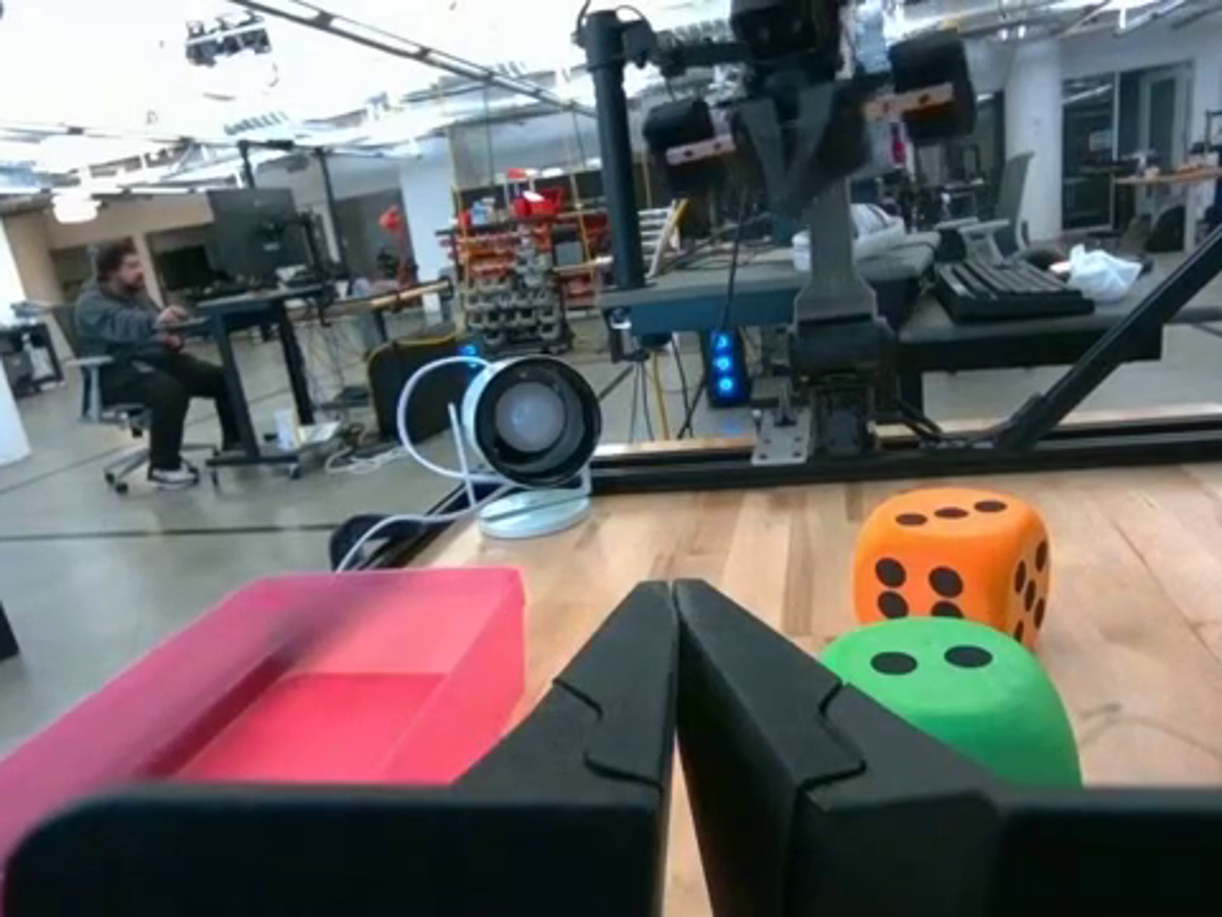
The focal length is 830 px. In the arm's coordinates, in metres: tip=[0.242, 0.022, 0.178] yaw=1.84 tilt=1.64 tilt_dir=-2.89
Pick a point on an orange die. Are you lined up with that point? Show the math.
Orange die: at (948, 561)
Where the gripper would land if lowered straight down: below the picture
Gap right in the picture ~ 0.144 m
Gap up in the picture ~ 0.275 m
Picture right, in the arm's axes = (cos(yaw), sin(yaw)) = (cos(1.84), sin(1.84)) = (-0.266, 0.964)
Picture up, in the arm's axes = (-sin(yaw), cos(yaw)) = (-0.964, -0.266)
Move = gap right * picture right + gap up * picture up = 0.144 * (-0.266, 0.964) + 0.275 * (-0.964, -0.266) = (-0.303, 0.066) m
Target = tip + move = (0.242, 0.022) + (-0.303, 0.066) = (-0.061, 0.088) m
Distance to move = sqrt((-0.303)**2 + 0.066**2) = 0.310 m
Lined up (within 0.02 m)? 0.310 >= 0.02, so no
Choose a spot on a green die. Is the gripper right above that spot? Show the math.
Green die: at (935, 701)
Where the gripper would land if lowered straight down: below the picture
Gap right in the picture ~ 0.090 m
Gap up in the picture ~ 0.149 m
Picture right, in the arm's axes = (cos(yaw), sin(yaw)) = (cos(1.84), sin(1.84)) = (-0.266, 0.964)
Picture up, in the arm's axes = (-sin(yaw), cos(yaw)) = (-0.964, -0.266)
Move = gap right * picture right + gap up * picture up = 0.090 * (-0.266, 0.964) + 0.149 * (-0.964, -0.266) = (-0.168, 0.047) m
Target = tip + move = (0.242, 0.022) + (-0.168, 0.047) = (0.074, 0.069) m
Distance to move = sqrt((-0.168)**2 + 0.047**2) = 0.174 m
Lined up (within 0.02 m)? 0.174 >= 0.02, so no
